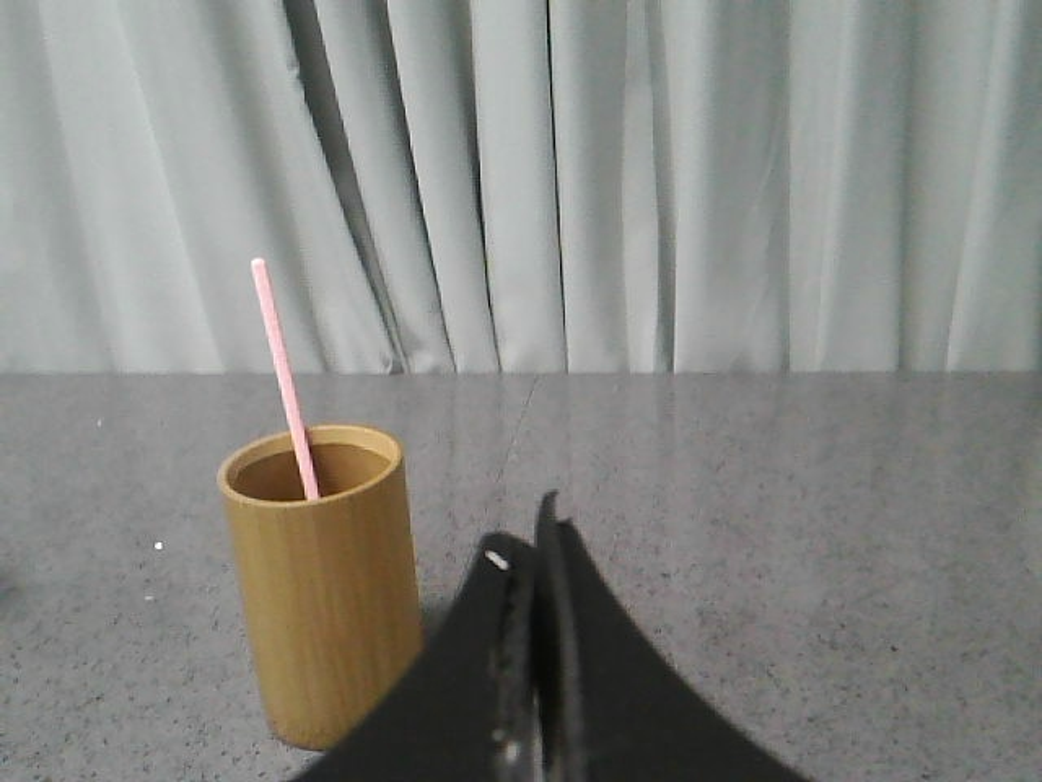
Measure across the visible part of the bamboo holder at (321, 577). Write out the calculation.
Real span ≈ 7.6 cm
Edges: (243, 602), (414, 569)
Apparent span = √((414 − 243)² + (602 − 569)²) = 174 px
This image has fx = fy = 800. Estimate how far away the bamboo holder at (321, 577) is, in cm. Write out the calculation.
Distance = focal length × real span / apparent span = 800 × 7.6 / 174 = 34.9 cm
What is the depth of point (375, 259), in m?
0.823
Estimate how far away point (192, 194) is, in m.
0.824
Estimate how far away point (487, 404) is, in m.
0.762
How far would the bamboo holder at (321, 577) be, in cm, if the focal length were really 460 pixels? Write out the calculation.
Distance = focal length × real span / apparent span = 460 × 7.6 / 174 = 20.1 cm
